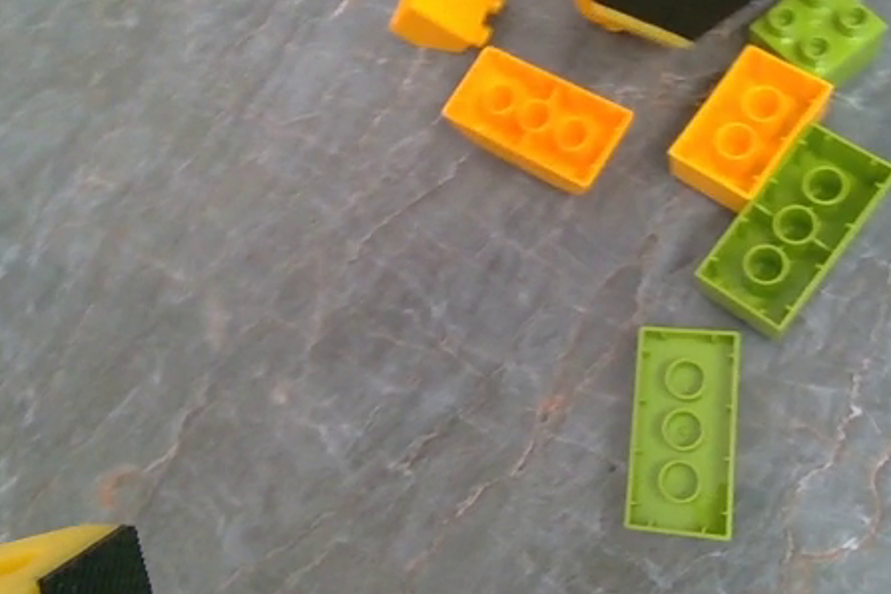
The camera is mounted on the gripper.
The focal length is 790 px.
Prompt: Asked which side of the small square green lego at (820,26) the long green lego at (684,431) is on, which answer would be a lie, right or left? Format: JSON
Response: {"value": "right"}

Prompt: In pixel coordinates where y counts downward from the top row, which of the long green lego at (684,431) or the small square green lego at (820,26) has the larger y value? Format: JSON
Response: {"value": "the long green lego"}

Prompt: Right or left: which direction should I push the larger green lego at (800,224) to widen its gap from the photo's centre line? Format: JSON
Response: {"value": "right"}

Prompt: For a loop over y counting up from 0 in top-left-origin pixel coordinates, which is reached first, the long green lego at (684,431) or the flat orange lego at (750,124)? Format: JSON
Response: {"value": "the flat orange lego"}

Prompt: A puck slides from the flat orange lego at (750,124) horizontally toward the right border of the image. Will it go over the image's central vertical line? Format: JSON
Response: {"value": "no"}

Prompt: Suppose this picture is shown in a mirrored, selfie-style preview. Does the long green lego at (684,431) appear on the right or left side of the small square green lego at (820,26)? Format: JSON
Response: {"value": "right"}

